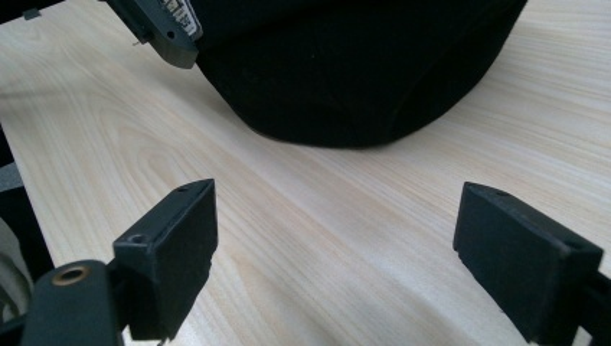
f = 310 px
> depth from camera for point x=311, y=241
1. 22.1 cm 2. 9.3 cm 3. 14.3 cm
3
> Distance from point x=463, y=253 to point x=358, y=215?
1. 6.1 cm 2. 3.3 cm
1
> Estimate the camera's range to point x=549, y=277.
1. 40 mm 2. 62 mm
2
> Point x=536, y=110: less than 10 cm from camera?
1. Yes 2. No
2
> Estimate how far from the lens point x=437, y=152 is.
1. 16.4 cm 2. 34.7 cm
1
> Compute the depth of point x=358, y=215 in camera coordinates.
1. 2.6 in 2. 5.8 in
2
